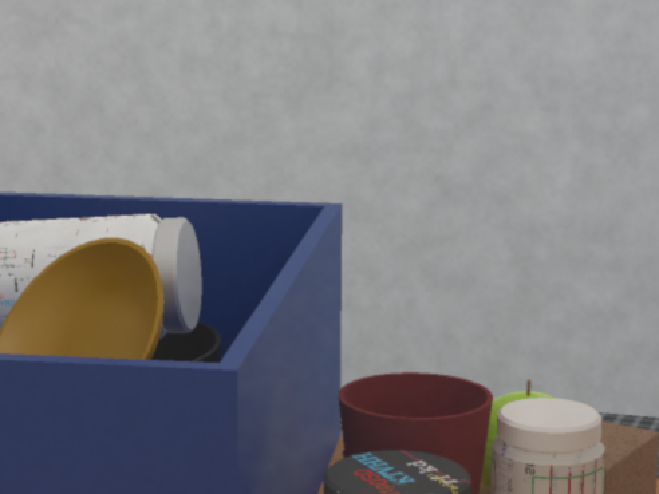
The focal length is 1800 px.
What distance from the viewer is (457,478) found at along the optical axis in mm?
919

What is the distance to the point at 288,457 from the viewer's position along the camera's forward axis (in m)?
1.039

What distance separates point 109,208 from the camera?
126.0cm

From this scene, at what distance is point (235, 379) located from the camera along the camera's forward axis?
86.3 centimetres

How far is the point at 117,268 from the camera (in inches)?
38.39

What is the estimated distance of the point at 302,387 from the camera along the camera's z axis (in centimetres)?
108.4

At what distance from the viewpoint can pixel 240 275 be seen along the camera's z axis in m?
1.258

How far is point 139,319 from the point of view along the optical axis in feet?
3.139

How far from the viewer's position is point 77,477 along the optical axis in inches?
34.85

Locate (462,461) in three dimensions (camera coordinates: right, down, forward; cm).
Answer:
(7.3, 11.7, 98.3)
